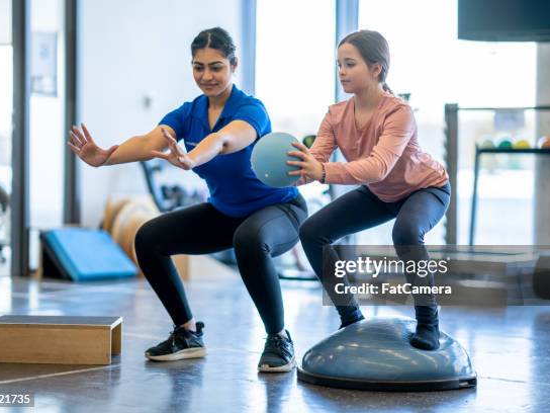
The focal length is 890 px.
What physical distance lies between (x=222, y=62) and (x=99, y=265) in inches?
147

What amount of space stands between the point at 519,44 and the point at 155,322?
3362 mm

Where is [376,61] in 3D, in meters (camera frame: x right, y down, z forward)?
(0.35, -0.50, 3.05)

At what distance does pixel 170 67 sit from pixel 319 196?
188cm

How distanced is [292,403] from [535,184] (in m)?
4.09

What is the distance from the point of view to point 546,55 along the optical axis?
626 cm

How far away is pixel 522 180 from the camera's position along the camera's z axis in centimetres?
672

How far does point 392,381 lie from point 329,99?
4.90m

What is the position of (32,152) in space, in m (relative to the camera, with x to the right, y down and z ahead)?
(-1.91, -0.43, 6.97)

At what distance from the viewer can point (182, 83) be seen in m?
8.11

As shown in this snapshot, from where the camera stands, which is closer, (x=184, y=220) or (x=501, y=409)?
(x=501, y=409)

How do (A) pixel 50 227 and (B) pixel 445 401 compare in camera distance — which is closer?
(B) pixel 445 401

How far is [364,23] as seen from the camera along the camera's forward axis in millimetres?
7210

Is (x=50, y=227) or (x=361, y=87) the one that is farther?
(x=50, y=227)

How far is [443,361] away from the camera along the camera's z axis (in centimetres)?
301

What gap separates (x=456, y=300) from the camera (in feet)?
14.7

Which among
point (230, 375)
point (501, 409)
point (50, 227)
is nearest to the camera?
point (501, 409)

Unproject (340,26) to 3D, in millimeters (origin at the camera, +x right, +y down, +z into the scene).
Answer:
(534, -1468, 7259)

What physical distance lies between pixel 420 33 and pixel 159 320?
11.5ft

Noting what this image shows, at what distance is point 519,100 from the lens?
660 cm

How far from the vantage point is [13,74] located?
6779mm

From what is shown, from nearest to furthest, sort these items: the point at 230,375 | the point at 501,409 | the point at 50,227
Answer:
the point at 501,409
the point at 230,375
the point at 50,227

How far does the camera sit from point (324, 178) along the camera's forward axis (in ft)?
9.25
